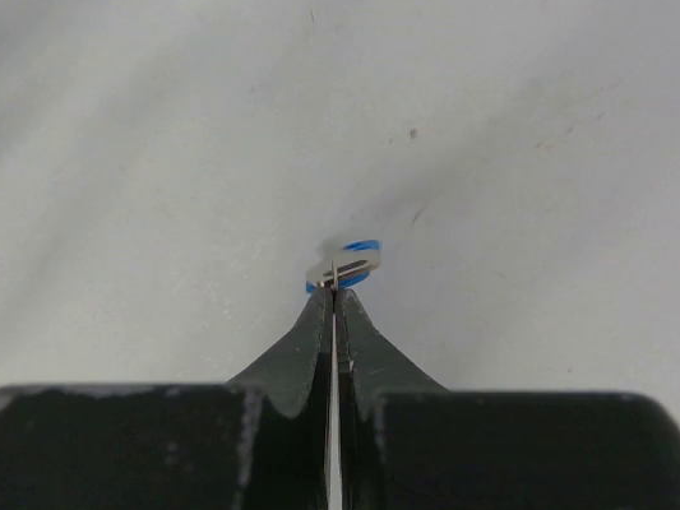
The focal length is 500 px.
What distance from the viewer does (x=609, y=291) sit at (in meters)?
0.215

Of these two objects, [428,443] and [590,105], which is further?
[590,105]

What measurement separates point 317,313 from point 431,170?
11.6cm

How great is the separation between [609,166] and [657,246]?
0.134 ft

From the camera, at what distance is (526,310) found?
0.700ft

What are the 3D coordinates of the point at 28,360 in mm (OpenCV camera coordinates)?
(-130, 44, 207)

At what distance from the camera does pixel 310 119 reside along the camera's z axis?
0.213 meters

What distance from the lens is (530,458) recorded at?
0.104 feet

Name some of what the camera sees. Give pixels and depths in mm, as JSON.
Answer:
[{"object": "blue-capped key", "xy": [345, 268], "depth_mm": 209}]

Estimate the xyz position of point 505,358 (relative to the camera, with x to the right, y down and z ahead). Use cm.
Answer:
(7.0, 4.4, 21.2)

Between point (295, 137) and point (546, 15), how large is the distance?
0.407ft

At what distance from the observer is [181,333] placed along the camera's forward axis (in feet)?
0.684

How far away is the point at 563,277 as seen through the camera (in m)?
0.214

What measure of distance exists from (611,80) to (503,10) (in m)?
0.057

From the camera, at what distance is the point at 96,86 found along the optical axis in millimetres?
210

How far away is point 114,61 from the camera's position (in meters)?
0.210

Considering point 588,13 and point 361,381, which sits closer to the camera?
point 361,381

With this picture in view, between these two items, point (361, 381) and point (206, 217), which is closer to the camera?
point (361, 381)
